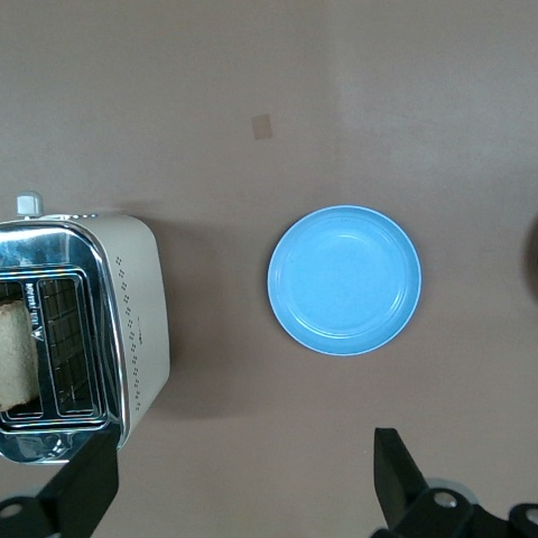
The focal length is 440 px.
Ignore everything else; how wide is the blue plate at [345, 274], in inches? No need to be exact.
8
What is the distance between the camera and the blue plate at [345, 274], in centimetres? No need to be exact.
58
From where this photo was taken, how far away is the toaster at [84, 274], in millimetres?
408
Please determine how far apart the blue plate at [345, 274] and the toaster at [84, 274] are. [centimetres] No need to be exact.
32
